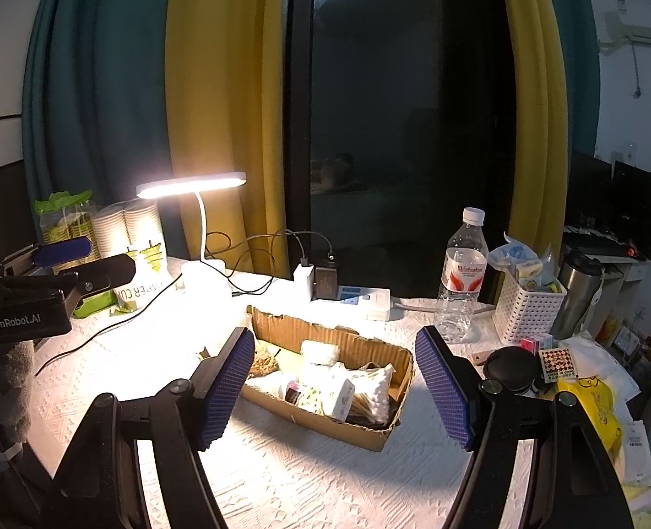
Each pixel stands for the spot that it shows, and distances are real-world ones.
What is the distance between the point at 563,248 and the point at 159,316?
136.1cm

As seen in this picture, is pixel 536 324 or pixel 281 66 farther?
pixel 281 66

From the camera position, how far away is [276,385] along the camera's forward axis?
0.321 metres

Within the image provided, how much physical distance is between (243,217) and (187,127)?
280mm

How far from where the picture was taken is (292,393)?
31.9cm

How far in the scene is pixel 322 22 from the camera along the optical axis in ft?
2.032

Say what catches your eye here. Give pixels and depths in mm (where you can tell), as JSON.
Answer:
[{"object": "white basket", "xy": [527, 308], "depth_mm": 369}, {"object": "steel flask", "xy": [577, 289]}, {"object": "black round case", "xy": [511, 365], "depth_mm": 321}, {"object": "torn cardboard box", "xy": [353, 429], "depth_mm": 255}, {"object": "water bottle", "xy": [463, 271]}, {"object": "lit desk lamp", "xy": [192, 184], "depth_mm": 334}]

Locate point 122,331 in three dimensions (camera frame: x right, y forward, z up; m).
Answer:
(-0.394, 0.431, -0.132)

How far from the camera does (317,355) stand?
1.191ft

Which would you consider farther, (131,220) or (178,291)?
(178,291)

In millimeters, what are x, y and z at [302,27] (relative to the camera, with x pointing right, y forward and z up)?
(-74, 610, 694)

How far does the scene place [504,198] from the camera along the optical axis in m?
0.843

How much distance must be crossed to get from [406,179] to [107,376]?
37.30 inches

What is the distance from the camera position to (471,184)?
2.921ft

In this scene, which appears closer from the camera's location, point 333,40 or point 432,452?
point 432,452

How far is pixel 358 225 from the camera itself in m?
0.931

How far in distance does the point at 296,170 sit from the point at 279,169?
19.2cm

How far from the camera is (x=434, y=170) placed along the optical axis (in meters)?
0.865
